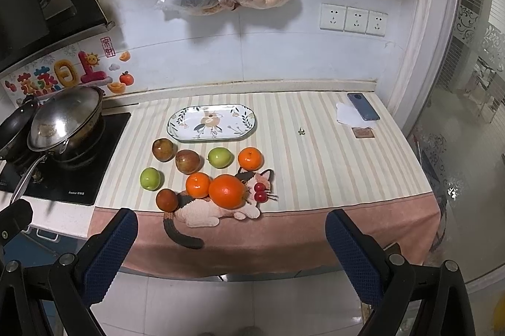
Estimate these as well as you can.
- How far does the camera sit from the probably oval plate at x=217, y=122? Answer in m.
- 0.73 meters.
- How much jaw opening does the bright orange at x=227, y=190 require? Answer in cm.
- 9 centimeters.
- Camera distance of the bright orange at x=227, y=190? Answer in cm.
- 50 centimeters.
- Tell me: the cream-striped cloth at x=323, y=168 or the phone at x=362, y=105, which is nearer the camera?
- The cream-striped cloth.
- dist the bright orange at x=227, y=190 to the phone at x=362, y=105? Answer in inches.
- 24 inches.
